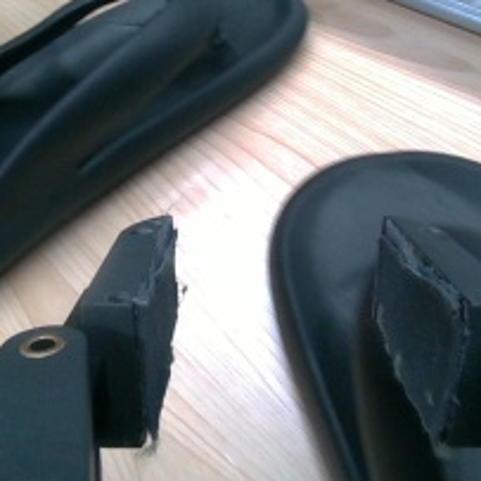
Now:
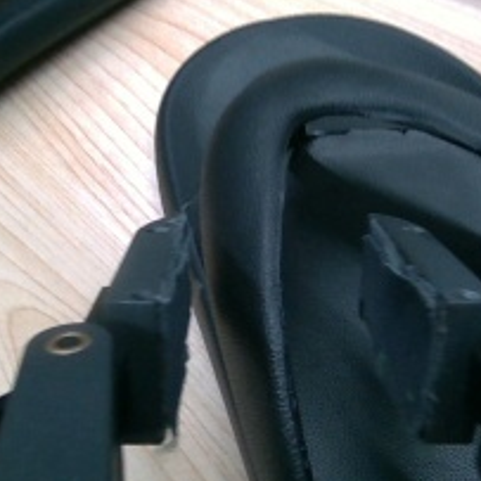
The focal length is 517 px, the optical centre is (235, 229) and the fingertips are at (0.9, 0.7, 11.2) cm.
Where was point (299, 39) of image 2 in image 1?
[406, 174]
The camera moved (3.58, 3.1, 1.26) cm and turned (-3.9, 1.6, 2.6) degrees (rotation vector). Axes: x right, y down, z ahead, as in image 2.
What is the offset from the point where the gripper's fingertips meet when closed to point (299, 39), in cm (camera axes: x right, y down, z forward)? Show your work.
Same point in image 1: (406, 174)
Lens distortion: small
Corrected for the turn = (406, 174) rotated by (3.9, -1.6, -2.6) degrees = (388, 131)
Parallax in y = 131 - 39 = 92 px
Pixels from centre = 131 - 229 = -98 px
Depth = (focal length * move down - pixels from centre * move ahead) / parallax = (517 * 3.1 - (-98) * 1.26) / 92 = (1602.7 - (-123.48)) / 92 = 1726.18 / 92 = 18.8 cm
Right of the camera = (x - centre x) * depth / focal length = (299 - 235) * 18.8 / 517 = 2.3 cm
Down from the camera = (y - centre y) * depth / focal length = (39 - 229) * 18.8 / 517 = -6.9 cm
Offset = (right, down, depth) - fingertips = (2.3, -6.9, 18.8) - (0.9, 0.7, 11.2) = (1.4, -7.6, 7.6) cm
Between the fingers? no
